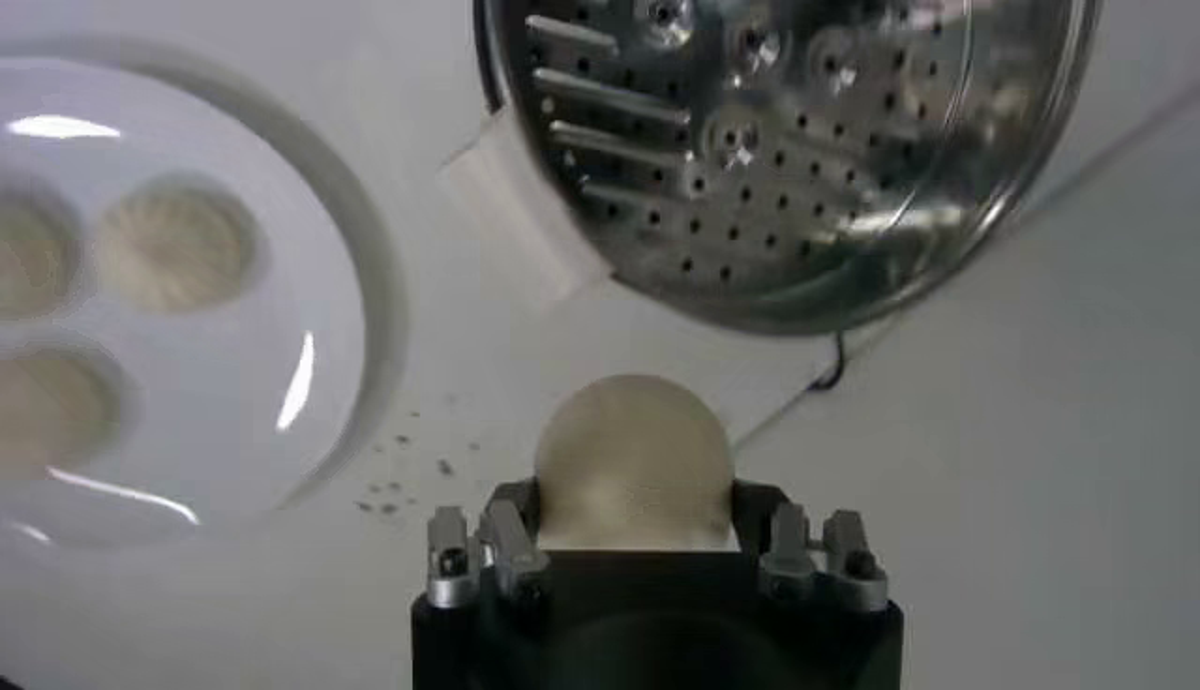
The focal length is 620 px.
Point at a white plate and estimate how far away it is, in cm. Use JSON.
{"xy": [239, 374], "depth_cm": 43.4}
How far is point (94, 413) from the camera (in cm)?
40.8
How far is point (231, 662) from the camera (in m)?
0.49
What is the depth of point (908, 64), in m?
0.36
